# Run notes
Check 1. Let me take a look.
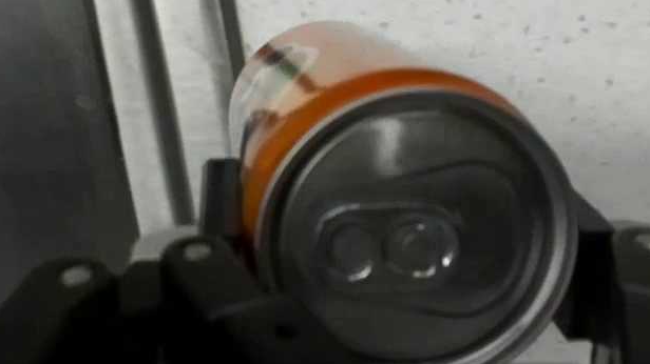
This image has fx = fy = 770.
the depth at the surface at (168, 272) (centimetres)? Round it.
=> 12 centimetres
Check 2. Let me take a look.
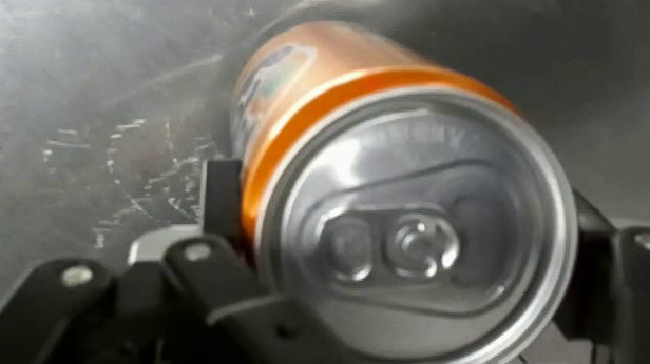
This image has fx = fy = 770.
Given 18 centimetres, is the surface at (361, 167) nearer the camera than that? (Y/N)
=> Y
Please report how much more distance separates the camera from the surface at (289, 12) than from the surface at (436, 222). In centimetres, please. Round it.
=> 8 centimetres
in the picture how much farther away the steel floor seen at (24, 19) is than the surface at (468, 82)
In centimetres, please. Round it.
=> 7 centimetres
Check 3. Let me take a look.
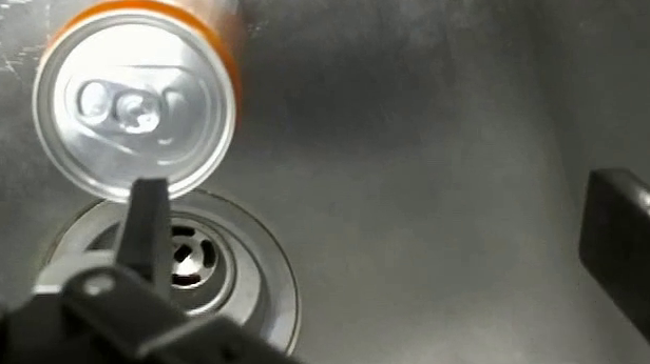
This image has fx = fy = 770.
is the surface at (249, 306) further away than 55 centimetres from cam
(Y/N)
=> N
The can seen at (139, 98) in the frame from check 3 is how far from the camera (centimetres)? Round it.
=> 20 centimetres
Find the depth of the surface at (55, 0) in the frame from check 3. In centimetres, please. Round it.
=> 28 centimetres
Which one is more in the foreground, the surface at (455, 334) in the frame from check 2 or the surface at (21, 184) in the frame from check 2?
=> the surface at (455, 334) in the frame from check 2
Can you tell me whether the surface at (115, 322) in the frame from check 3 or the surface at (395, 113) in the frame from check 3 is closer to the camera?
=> the surface at (115, 322) in the frame from check 3
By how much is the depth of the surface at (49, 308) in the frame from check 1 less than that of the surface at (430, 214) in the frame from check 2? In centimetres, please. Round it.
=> 3 centimetres
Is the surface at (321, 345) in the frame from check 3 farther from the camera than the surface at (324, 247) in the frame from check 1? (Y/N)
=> Y
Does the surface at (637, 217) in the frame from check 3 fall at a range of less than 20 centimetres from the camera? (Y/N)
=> Y
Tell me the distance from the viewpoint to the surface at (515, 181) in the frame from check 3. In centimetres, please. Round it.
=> 32 centimetres
